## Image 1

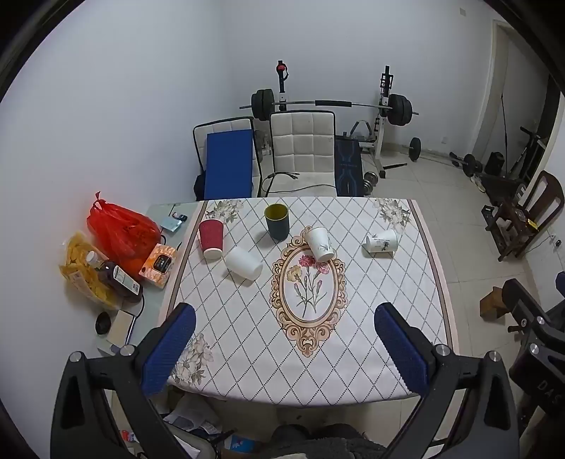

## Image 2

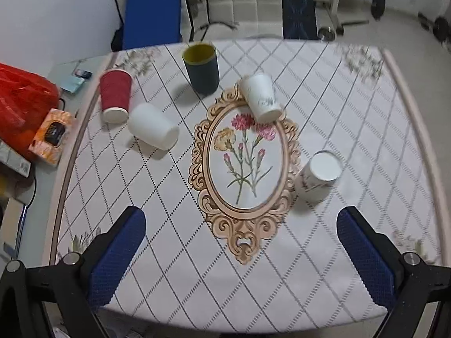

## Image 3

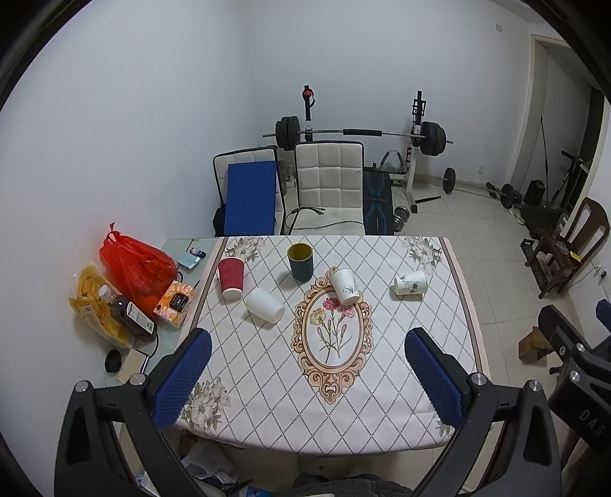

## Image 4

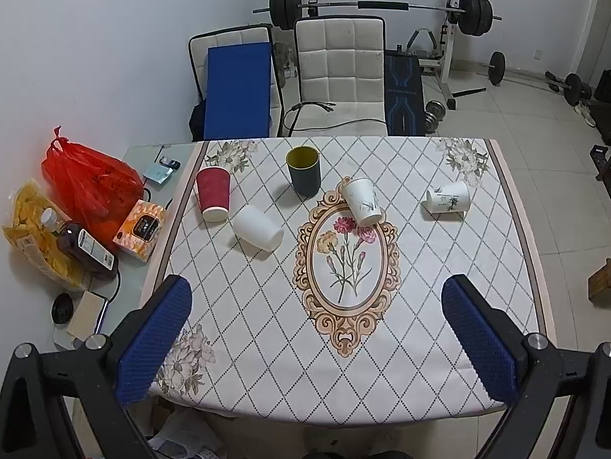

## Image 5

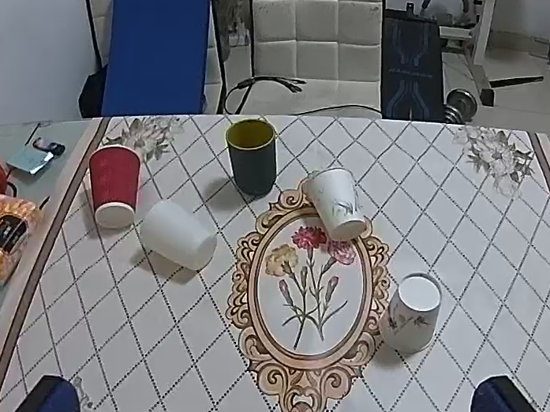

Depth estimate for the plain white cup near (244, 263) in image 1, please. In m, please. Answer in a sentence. Looking through the camera, the plain white cup near (244, 263) in image 1 is about 0.616 m away.
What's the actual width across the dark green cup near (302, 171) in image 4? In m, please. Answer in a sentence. A gripper closing on the dark green cup near (302, 171) in image 4 needs an opening of about 0.070 m.
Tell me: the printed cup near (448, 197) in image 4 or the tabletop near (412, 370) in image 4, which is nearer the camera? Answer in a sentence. Weighing the printed cup near (448, 197) in image 4 against the tabletop near (412, 370) in image 4 for camera distance, the nearer is the tabletop.
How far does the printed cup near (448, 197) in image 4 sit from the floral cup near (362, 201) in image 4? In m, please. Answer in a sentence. Measured in 3D, the distance from the floral cup near (362, 201) in image 4 to the printed cup near (448, 197) in image 4 is 0.195 m.
